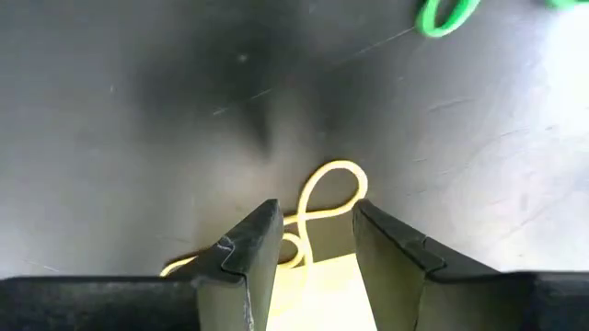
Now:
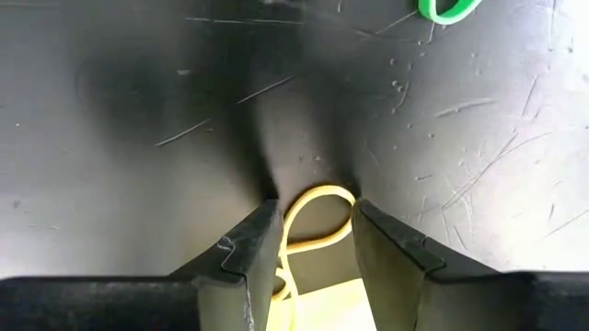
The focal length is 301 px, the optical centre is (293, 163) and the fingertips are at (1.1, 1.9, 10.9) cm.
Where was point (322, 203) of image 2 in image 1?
[335, 176]
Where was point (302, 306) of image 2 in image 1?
[315, 274]
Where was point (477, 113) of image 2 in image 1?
[462, 109]
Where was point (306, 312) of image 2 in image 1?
[319, 279]
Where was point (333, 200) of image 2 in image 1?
[345, 173]
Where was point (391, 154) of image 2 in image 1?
[391, 139]
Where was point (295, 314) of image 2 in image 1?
[308, 282]
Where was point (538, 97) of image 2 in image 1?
[511, 99]
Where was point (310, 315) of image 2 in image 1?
[324, 283]
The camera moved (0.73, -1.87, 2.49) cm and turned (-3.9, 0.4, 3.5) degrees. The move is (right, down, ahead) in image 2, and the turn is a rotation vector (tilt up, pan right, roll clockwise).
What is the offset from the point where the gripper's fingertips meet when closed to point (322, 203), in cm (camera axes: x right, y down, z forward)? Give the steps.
In image 1: (335, 176)
Lens distortion: small
Corrected for the turn = (335, 176) rotated by (3.9, -0.4, -3.5) degrees = (333, 153)
Shift in y = 153 - 203 = -50 px
Pixels from centre = 153 - 163 = -10 px
Depth = (focal length × move down - pixels from centre × move ahead) / shift = (301 × (-1.87) - (-10) × 2.49) / (-50) = (-562.87 - (-24.9)) / (-50) = -537.97 / (-50) = 10.8 cm
Right of the camera = (x - centre x) × depth / focal length = (322 - 293) × 10.8 / 301 = 1.0 cm
Down from the camera = (y - centre y) × depth / focal length = (203 - 163) × 10.8 / 301 = 1.4 cm
Offset = (right, down, depth) - fingertips = (1.0, 1.4, 10.8) - (1.1, 1.9, 10.9) = (-0.1, -0.5, -0.1) cm
Between the fingers? yes
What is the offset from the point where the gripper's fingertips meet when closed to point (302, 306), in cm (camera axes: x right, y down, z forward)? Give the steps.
In image 1: (315, 274)
Lens distortion: small
Corrected for the turn = (315, 274) rotated by (3.9, -0.4, -3.5) degrees = (318, 250)
Shift in y = 250 - 306 = -56 px
Pixels from centre = 250 - 163 = 87 px
Depth = (focal length × move down - pixels from centre × move ahead) / shift = (301 × (-1.87) - 87 × 2.49) / (-56) = (-562.87 - 216.63) / (-56) = -779.5 / (-56) = 13.9 cm
Right of the camera = (x - centre x) × depth / focal length = (302 - 293) × 13.9 / 301 = 0.4 cm
Down from the camera = (y - centre y) × depth / focal length = (306 - 163) × 13.9 / 301 = 6.6 cm
Offset = (right, down, depth) - fingertips = (0.4, 6.6, 13.9) - (1.1, 1.9, 10.9) = (-0.7, 4.7, 3.0) cm
Between the fingers? no
